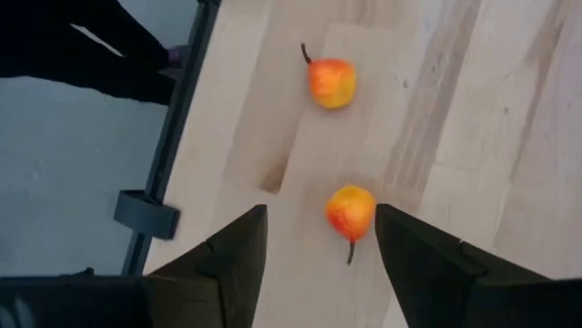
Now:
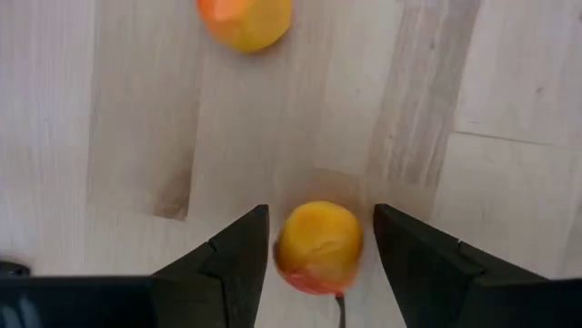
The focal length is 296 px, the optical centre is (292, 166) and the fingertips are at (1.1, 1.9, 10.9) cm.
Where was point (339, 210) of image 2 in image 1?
[365, 191]
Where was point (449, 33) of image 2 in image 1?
[436, 110]
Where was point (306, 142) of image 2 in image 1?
[352, 158]
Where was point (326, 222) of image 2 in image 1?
[359, 194]
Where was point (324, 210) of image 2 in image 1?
[358, 189]
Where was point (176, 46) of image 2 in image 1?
[290, 101]
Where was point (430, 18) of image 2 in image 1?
[426, 102]
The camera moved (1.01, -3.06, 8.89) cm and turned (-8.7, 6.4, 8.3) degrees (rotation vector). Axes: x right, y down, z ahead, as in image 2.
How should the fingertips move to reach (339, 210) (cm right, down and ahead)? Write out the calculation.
Match in image 1: (365, 191)
Lens distortion: small
Without the rotation = (365, 191) rotated by (8.7, -6.4, -8.3) degrees = (330, 138)
Shift in y = 138 - 210 = -72 px
Pixels from centre = 138 - 166 = -28 px
Depth = (focal length · move down - pixels from centre · move ahead) / shift = (296 · (-3.06) - (-28) · 8.89) / (-72) = (-905.76 - (-248.92)) / (-72) = -656.84 / (-72) = 9.1 cm
Right of the camera = (x - centre x) · depth / focal length = (339 - 292) · 9.1 / 296 = 1.4 cm
Down from the camera = (y - centre y) · depth / focal length = (210 - 166) · 9.1 / 296 = 1.4 cm
Offset = (right, down, depth) - fingertips = (1.4, 1.4, 9.1) - (1.1, 1.9, 10.9) = (0.3, -0.5, -1.8) cm
Between the fingers? maybe
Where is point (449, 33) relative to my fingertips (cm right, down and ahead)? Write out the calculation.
Match in image 1: (436, 110)
Lens distortion: small
Without the rotation = (436, 110) rotated by (8.7, -6.4, -8.3) degrees = (390, 47)
Shift in x = 390 - 449 = -59 px
Pixels from centre = 390 - 292 = 98 px
Depth = (focal length · move right - pixels from centre · move ahead) / shift = (296 · 1.01 - 98 · 8.89) / (-59) = (298.96 - 871.22) / (-59) = -572.26 / (-59) = 9.7 cm
Right of the camera = (x - centre x) · depth / focal length = (449 - 292) · 9.7 / 296 = 5.1 cm
Down from the camera = (y - centre y) · depth / focal length = (33 - 166) · 9.7 / 296 = -4.4 cm
Offset = (right, down, depth) - fingertips = (5.1, -4.4, 9.7) - (1.1, 1.9, 10.9) = (4.0, -6.3, -1.2) cm
Between the fingers? no
